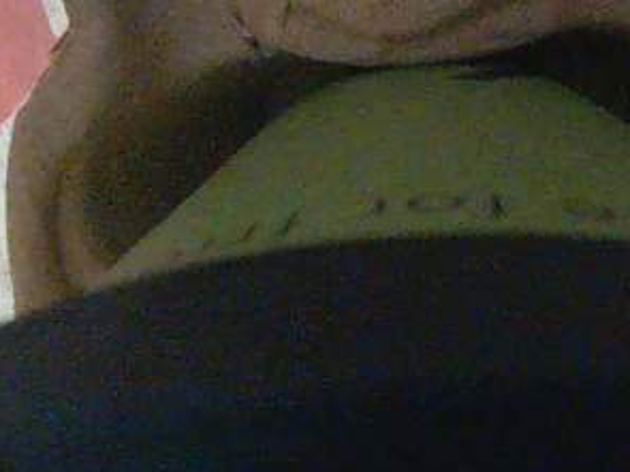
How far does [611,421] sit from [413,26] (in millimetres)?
60

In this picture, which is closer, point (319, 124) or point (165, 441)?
point (165, 441)

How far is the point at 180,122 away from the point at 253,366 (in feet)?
0.22

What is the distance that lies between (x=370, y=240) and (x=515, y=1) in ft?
0.16

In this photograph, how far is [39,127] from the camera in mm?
103

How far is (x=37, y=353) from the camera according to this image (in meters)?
0.05

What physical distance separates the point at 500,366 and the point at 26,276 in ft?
0.26

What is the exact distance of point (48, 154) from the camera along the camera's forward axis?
104mm

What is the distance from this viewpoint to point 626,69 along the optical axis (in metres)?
0.10

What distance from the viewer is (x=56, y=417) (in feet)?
0.15

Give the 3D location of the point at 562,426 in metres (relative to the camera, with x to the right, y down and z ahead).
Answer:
(0.012, 0.009, 0.041)

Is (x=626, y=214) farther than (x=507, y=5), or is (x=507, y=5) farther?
(x=507, y=5)

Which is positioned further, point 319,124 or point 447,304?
point 319,124

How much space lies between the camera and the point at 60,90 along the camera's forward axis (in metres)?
0.10

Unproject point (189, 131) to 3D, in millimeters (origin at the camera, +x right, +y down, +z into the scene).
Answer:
(-15, -13, 107)

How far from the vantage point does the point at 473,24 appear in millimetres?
90

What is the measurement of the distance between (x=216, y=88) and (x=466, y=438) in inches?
2.74

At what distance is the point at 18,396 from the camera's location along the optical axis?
1.81 inches

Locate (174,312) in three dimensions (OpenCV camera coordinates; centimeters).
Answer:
(-0.8, 0.4, 4.9)

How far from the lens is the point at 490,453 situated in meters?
0.04
